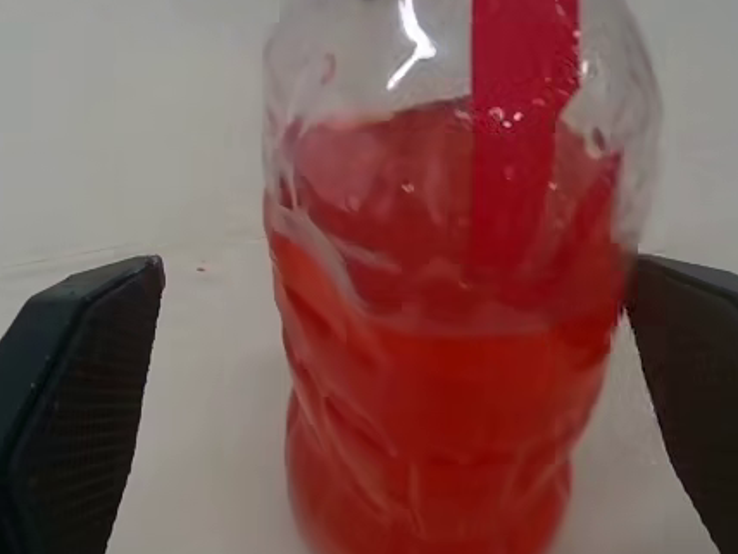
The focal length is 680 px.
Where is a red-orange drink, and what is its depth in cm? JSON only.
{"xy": [469, 461], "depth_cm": 10.2}
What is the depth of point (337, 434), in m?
0.11
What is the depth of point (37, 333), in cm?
7.0
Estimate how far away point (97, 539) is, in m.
0.07
